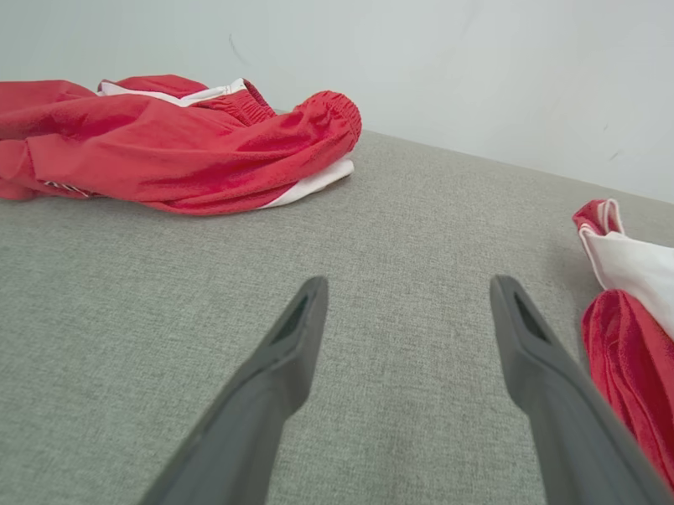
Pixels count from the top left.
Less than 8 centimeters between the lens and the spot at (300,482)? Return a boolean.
False
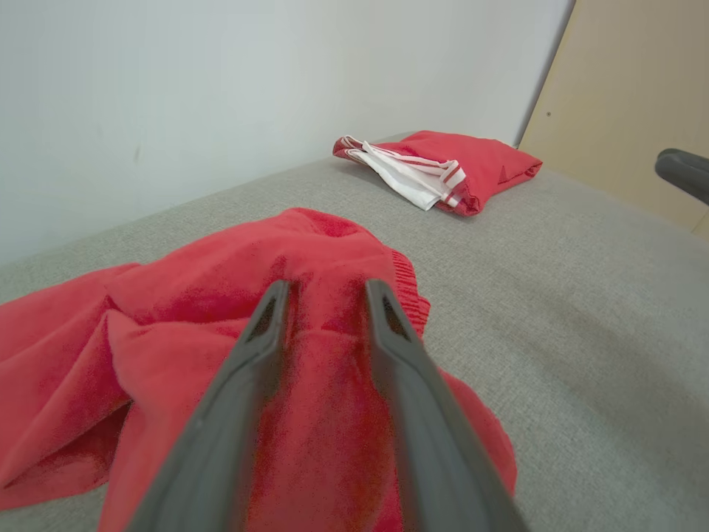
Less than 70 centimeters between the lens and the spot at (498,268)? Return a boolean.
True
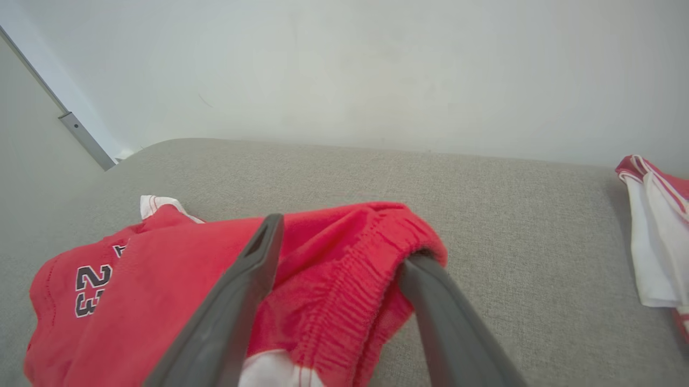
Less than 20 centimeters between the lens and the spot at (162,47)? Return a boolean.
False
